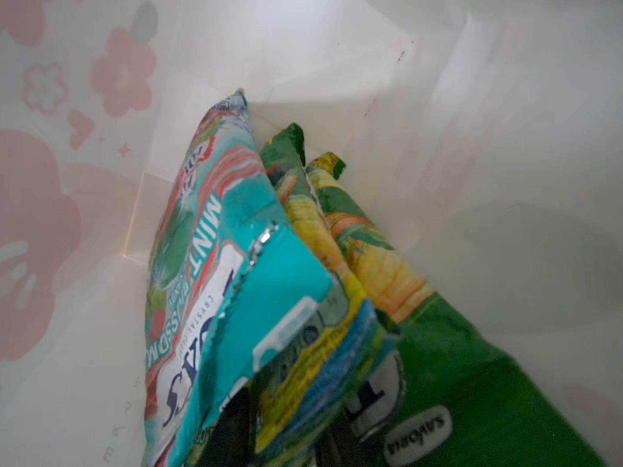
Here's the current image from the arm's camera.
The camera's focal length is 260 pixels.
1. Estimate depth: pixel (157, 331).
Maybe 117 mm.
2. Estimate depth: pixel (206, 450).
Maybe 61 mm.
3. Estimate depth: pixel (15, 86).
Maybe 79 mm.
4. Estimate depth: pixel (175, 297).
Maybe 106 mm.
